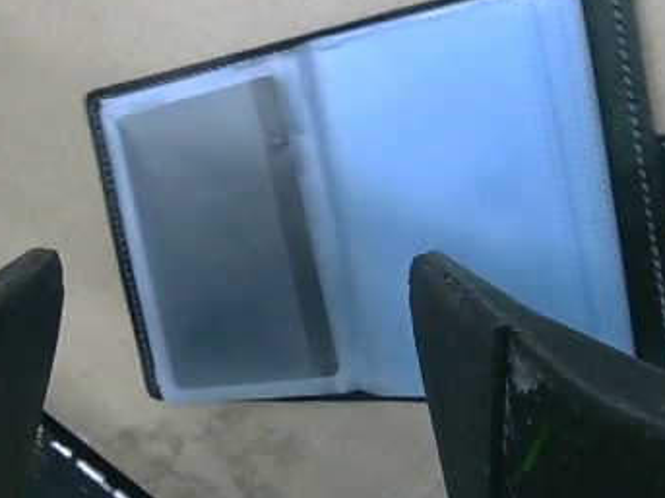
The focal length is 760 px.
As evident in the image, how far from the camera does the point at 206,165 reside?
217 millimetres

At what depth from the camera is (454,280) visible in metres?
0.13

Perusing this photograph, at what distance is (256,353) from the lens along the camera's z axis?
0.734 feet

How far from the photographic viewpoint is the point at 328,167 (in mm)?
204

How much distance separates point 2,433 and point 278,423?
13.8 centimetres

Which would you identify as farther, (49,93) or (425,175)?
(49,93)

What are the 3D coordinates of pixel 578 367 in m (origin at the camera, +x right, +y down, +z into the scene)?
(0.028, 0.013, 0.093)

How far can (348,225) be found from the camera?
0.20 m

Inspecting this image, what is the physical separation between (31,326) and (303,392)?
110 millimetres

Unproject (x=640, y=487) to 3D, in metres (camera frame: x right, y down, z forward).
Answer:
(0.026, 0.020, 0.069)

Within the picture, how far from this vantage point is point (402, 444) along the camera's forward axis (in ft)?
0.73

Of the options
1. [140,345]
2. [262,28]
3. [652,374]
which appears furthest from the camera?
[140,345]

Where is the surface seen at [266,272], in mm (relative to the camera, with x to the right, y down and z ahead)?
(-19, 6, 216)

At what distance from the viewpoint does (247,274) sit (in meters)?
0.22

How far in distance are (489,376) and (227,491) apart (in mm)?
170

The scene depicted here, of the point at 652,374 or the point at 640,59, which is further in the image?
the point at 640,59

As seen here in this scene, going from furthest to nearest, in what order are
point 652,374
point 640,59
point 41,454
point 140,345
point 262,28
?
point 41,454, point 140,345, point 262,28, point 640,59, point 652,374

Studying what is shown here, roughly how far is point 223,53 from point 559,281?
112mm

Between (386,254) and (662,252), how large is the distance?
0.06 meters

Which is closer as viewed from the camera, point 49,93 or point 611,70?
point 611,70

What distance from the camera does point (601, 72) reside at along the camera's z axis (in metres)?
0.18

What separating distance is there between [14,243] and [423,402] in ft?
0.52

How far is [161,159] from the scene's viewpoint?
0.732 feet
